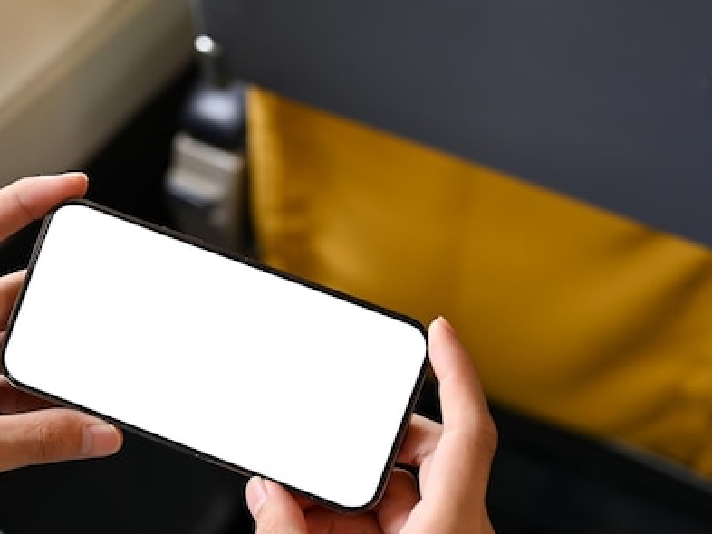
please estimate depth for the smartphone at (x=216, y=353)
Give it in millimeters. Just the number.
744
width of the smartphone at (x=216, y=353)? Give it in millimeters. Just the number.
71
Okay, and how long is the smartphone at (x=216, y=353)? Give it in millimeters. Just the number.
143
